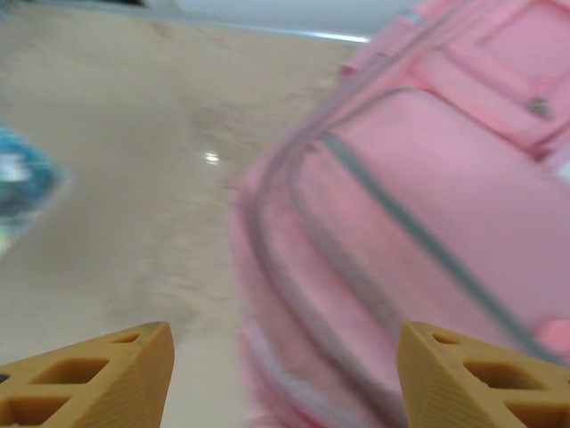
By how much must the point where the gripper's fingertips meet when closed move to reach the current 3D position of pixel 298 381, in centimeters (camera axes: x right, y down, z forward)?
(0.8, 6.2, 10.3)

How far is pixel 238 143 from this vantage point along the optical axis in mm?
373

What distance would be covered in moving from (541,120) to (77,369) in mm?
318

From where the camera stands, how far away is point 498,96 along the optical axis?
27.4 cm

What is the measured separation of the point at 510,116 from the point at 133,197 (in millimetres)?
350

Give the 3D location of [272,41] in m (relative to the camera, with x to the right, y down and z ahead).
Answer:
(-0.013, -0.212, 0.436)

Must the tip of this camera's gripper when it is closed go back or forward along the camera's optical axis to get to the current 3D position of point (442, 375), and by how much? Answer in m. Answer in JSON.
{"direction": "back", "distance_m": 0.025}

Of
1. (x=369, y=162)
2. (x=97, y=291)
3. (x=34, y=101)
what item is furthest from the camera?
(x=34, y=101)

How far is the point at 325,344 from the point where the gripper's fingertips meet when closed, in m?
0.129

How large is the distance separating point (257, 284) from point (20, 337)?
247 millimetres

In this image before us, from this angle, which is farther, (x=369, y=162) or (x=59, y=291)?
(x=59, y=291)

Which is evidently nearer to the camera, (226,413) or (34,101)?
(226,413)

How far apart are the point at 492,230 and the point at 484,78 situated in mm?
139

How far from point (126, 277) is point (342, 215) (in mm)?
215

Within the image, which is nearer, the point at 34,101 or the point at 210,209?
the point at 210,209

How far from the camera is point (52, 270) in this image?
1.124 ft

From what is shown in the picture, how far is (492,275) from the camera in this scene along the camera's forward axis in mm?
209

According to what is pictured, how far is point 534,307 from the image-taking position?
20.0 centimetres

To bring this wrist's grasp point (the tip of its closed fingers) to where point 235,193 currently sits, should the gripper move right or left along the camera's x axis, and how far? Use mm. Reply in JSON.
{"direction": "left", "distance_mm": 36}

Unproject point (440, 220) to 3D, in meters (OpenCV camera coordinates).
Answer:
(0.101, 0.006, 0.225)

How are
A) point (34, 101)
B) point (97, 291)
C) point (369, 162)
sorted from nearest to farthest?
point (369, 162) → point (97, 291) → point (34, 101)

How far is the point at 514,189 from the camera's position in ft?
0.762

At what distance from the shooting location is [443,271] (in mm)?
212

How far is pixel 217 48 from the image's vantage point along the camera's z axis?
44.8 cm

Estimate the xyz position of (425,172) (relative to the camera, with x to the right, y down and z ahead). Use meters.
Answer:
(0.098, -0.027, 0.242)

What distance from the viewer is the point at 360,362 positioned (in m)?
0.198

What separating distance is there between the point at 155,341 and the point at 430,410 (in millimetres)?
63
